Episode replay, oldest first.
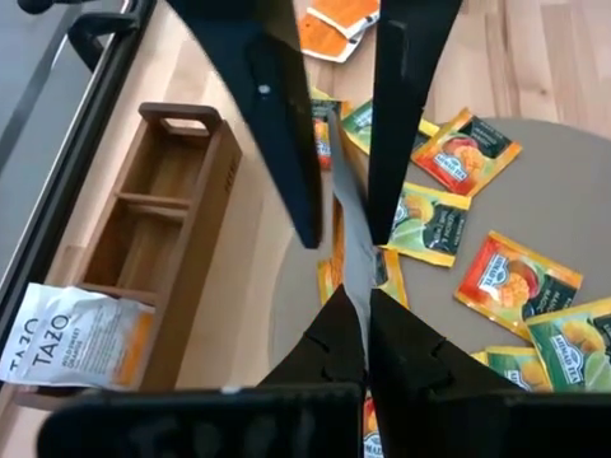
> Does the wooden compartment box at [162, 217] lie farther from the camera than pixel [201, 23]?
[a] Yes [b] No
[a]
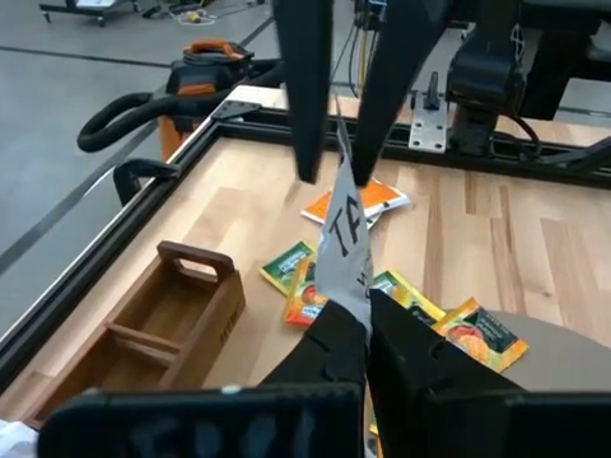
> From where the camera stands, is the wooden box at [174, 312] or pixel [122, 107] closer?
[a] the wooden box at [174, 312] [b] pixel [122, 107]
[a]
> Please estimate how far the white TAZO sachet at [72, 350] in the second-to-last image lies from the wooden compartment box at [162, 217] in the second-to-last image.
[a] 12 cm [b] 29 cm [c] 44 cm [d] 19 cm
[a]
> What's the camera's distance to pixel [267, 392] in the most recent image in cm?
4 cm
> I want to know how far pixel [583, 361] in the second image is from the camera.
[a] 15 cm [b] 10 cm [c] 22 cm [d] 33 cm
[d]
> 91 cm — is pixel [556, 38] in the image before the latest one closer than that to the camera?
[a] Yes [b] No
[a]
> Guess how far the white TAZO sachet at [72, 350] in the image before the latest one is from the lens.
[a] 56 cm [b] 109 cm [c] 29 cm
[c]
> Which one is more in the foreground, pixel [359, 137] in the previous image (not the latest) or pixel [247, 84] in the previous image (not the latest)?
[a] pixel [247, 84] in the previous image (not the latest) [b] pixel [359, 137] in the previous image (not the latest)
[a]
